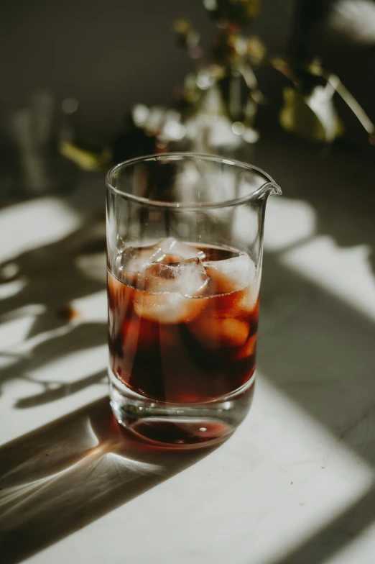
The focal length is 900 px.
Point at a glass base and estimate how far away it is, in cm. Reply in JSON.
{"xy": [180, 416], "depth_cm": 50.3}
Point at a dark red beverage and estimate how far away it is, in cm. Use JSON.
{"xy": [182, 320], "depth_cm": 48.6}
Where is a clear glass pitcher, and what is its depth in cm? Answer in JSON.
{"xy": [184, 293], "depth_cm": 49.0}
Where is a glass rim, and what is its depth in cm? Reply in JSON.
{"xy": [192, 204], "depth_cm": 45.4}
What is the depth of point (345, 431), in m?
0.54
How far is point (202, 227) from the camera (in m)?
0.57
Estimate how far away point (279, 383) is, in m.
0.58
